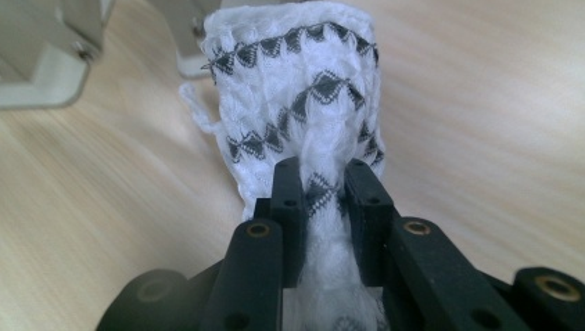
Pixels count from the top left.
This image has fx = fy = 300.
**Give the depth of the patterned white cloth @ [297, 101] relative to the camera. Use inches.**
4.0

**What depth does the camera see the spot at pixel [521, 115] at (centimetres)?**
16.6

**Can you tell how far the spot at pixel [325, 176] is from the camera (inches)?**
3.5

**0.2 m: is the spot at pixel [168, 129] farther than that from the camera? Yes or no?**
no

